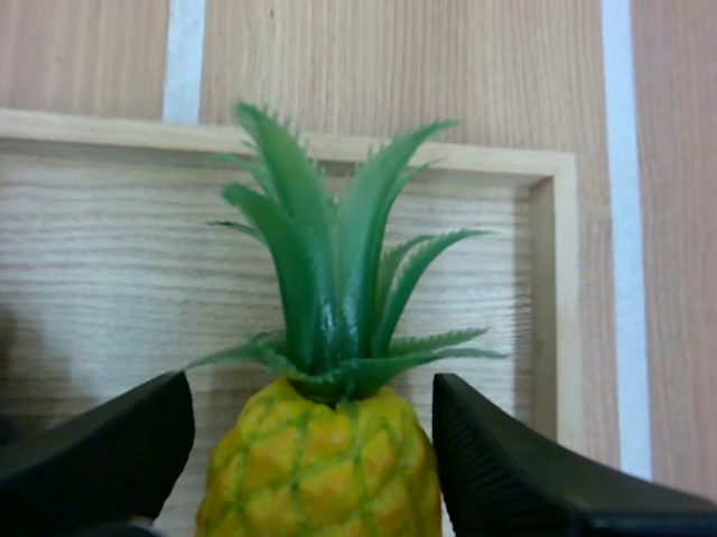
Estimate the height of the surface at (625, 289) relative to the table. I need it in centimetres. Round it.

0 centimetres

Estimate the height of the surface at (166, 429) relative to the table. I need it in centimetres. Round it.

4 centimetres

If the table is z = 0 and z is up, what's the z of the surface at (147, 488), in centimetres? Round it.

5 centimetres

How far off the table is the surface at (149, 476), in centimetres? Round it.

5 centimetres

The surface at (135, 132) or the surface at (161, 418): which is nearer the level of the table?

the surface at (135, 132)

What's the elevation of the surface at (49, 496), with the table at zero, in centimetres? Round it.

8 centimetres

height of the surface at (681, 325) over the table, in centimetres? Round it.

0 centimetres

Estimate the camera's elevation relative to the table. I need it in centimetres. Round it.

15 centimetres

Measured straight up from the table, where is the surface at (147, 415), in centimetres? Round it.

5 centimetres

